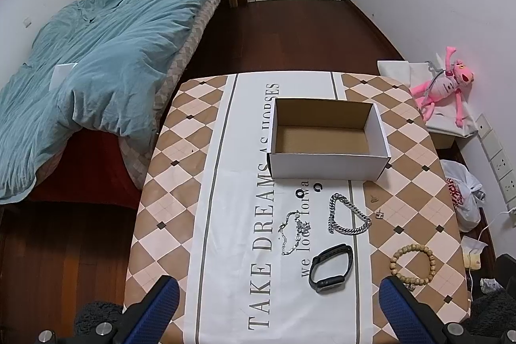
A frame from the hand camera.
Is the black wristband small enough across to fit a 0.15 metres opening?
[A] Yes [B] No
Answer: A
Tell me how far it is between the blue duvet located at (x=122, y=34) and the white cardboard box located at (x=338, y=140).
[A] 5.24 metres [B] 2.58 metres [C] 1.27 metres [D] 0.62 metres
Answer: D
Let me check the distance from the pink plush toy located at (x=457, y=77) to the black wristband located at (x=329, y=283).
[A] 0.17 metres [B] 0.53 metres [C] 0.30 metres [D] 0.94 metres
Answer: D
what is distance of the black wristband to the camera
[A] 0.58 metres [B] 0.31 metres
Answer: B
